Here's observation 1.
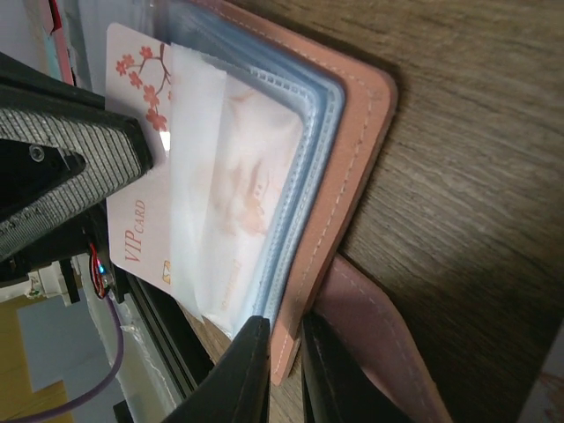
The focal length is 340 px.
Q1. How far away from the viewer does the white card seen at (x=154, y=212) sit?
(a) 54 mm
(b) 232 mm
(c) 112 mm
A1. c

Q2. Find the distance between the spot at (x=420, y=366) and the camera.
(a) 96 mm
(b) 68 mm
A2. b

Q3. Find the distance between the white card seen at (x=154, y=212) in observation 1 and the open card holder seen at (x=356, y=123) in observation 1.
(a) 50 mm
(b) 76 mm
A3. b

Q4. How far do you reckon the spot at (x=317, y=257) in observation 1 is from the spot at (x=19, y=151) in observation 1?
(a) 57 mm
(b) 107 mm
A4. b

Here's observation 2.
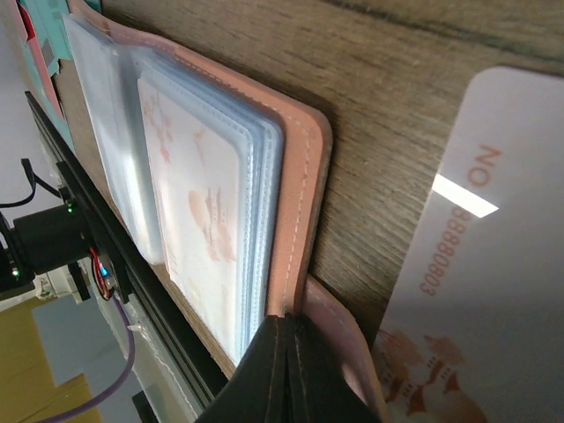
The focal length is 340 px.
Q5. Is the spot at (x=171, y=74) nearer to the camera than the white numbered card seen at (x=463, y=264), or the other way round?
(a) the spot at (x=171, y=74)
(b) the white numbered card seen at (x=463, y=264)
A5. b

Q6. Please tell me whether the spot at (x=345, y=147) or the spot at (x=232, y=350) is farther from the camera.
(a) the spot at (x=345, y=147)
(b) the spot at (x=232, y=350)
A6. b

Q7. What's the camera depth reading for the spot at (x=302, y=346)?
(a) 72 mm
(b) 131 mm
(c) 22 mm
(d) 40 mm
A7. a

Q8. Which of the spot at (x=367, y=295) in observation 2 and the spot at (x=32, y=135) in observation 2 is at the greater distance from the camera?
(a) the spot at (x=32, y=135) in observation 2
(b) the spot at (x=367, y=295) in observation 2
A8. a

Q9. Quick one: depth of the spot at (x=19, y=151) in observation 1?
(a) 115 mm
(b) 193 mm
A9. a

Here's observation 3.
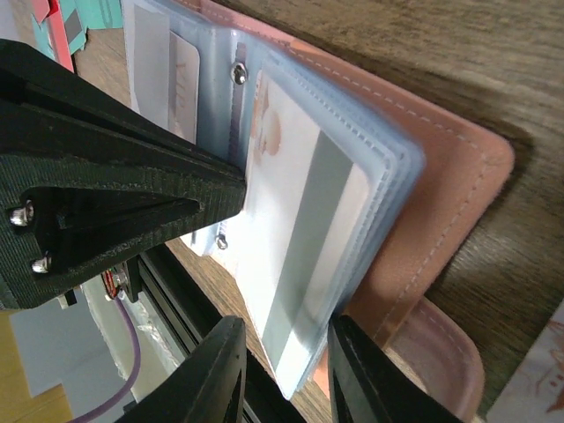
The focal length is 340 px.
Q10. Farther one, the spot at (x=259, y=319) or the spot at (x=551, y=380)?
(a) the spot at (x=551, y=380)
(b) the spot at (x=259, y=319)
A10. b

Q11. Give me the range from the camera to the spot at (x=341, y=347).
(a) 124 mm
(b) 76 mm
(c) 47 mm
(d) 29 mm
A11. b

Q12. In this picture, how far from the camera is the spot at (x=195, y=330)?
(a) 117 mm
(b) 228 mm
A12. b

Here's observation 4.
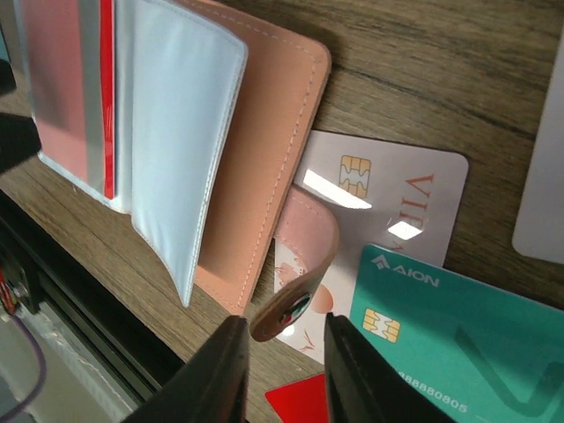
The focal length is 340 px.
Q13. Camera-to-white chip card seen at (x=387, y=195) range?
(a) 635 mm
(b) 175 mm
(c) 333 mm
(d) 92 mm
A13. d

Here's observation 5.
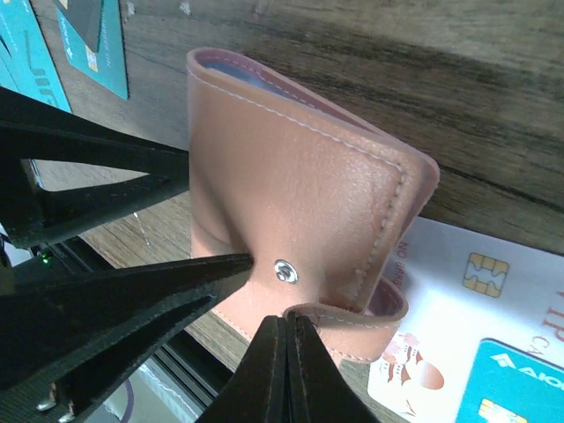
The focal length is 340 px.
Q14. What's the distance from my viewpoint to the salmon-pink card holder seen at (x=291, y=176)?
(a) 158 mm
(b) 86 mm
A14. b

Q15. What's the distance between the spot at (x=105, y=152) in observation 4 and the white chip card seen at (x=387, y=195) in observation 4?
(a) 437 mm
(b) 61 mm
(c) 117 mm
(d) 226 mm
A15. c

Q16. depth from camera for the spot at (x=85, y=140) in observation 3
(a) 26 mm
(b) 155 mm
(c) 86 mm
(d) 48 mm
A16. c

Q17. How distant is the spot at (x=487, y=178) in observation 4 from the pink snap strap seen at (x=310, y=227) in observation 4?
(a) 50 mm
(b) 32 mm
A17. a

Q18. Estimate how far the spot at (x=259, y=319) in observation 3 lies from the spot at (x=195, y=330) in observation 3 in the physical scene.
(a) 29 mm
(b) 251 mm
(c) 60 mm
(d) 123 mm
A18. d

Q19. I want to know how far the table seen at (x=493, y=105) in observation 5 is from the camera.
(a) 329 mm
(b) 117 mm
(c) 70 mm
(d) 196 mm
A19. c

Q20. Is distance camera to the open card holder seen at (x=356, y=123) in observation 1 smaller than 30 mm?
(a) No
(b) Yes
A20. a

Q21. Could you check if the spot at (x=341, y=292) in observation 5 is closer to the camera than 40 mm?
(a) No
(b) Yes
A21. a

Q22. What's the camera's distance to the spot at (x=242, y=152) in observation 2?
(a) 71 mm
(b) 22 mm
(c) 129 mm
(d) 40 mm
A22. a

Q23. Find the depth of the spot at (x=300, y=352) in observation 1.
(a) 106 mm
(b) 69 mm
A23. a

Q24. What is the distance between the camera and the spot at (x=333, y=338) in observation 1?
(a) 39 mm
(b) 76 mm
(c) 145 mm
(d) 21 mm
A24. b

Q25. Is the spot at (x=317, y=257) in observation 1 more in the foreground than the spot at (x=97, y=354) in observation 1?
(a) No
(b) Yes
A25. b

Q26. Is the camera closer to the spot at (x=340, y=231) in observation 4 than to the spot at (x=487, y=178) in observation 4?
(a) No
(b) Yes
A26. a

